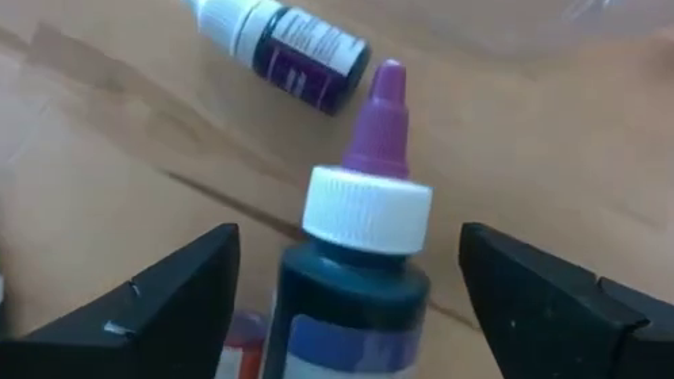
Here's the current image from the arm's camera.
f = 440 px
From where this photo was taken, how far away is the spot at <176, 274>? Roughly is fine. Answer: 8 cm.
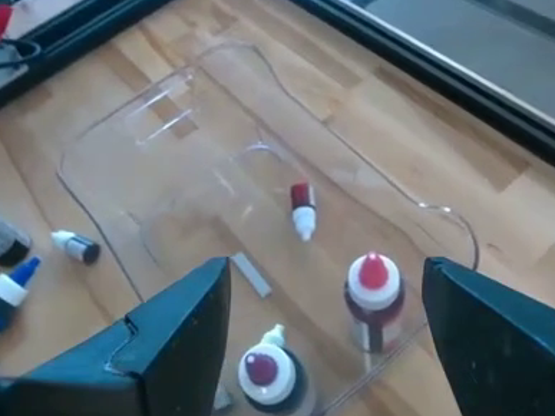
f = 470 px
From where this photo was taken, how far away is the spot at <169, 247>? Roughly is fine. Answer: 40 cm.
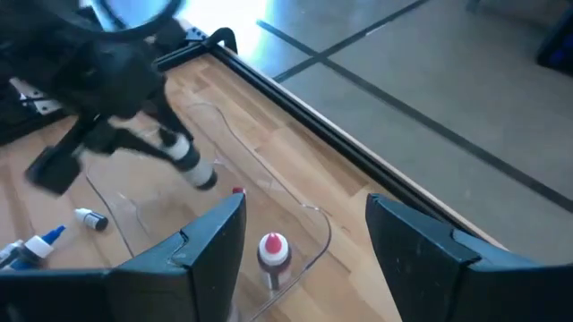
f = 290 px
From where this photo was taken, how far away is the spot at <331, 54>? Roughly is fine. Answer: 224 cm.
